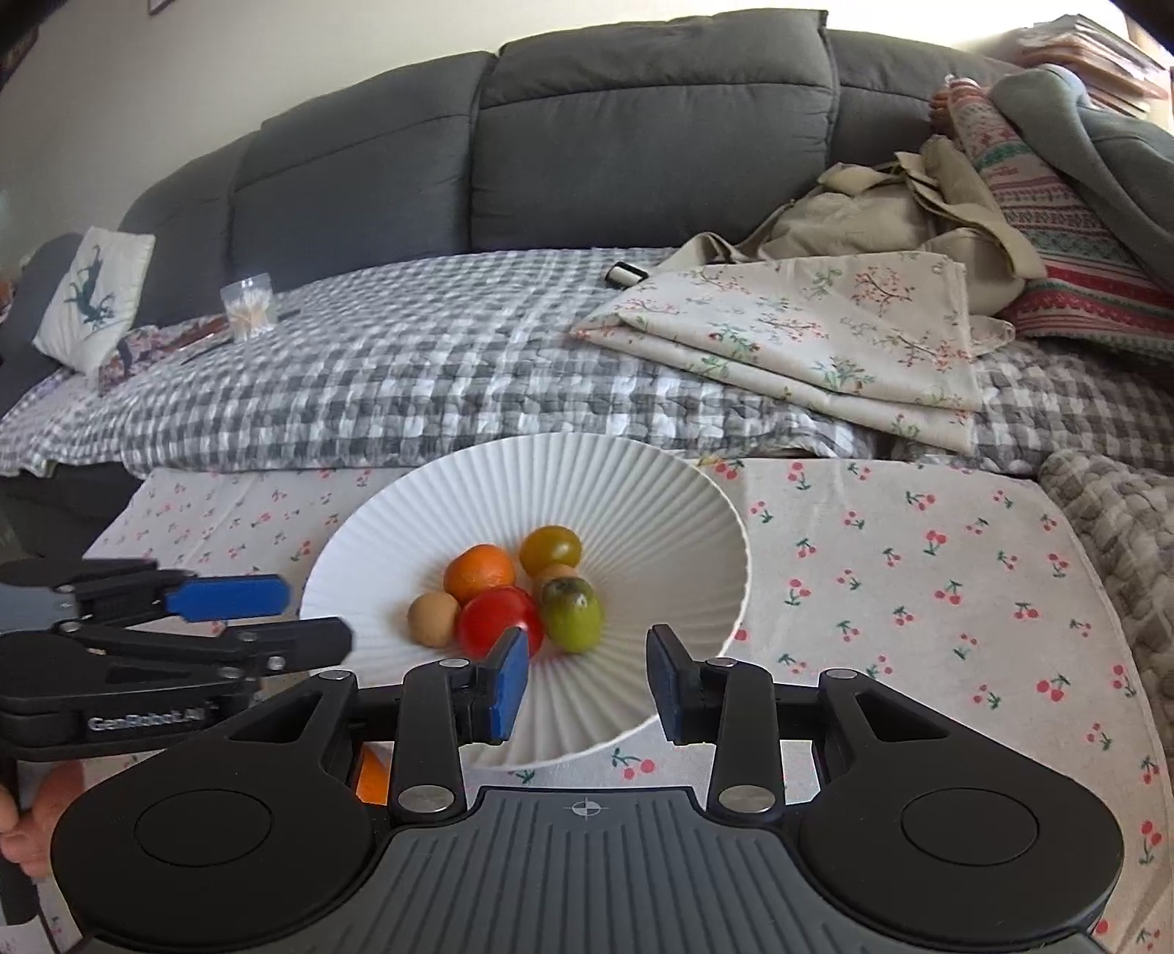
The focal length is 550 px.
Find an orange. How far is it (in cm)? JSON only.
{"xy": [483, 568], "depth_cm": 25.9}
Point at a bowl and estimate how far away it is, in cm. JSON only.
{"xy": [666, 551], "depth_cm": 26.7}
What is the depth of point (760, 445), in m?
0.326
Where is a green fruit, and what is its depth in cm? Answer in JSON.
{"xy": [569, 607], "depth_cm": 22.8}
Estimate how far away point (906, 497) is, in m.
0.283
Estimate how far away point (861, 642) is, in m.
0.230
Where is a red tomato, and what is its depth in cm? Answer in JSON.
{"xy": [503, 607], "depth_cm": 23.6}
